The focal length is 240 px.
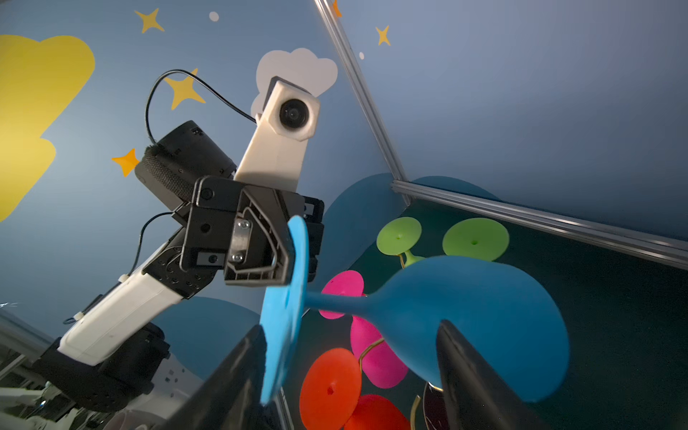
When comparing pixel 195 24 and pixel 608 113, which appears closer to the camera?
pixel 608 113

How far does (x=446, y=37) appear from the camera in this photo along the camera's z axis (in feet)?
1.643

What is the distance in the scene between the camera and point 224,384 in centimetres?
6.8

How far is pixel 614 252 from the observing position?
1.608 feet

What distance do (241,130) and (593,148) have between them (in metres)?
0.782

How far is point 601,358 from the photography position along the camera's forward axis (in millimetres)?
391

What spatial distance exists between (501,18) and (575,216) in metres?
0.418

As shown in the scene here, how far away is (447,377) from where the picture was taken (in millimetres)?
70

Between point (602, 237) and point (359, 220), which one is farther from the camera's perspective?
point (359, 220)

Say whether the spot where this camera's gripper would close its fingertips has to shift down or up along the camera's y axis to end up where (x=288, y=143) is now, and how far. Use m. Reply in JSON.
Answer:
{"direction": "up", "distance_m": 0.088}

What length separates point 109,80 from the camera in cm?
53.5

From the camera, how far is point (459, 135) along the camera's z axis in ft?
2.067

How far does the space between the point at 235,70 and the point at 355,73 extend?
360mm

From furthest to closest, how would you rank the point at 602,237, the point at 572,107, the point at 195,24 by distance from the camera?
the point at 195,24 → the point at 602,237 → the point at 572,107

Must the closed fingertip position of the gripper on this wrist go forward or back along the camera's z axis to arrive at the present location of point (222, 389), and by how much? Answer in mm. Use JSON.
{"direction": "back", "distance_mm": 28}

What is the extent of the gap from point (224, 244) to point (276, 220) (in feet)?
0.177

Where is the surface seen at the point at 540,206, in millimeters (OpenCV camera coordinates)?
(460, 21, 574)

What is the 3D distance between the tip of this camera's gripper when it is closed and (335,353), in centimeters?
22.8

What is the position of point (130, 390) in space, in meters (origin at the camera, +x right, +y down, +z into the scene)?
(-0.307, 0.257, 0.343)

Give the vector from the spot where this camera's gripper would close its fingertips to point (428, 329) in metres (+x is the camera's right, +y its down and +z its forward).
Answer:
(0.045, 0.015, 0.033)

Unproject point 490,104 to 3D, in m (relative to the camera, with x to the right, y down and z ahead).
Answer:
(0.308, -0.186, 0.517)

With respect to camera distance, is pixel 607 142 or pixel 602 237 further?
pixel 602 237

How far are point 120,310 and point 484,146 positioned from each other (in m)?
0.727

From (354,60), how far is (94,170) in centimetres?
72.5

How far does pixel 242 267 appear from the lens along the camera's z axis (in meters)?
0.160

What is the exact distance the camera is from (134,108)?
1.847 feet

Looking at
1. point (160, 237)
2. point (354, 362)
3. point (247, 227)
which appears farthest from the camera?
point (160, 237)
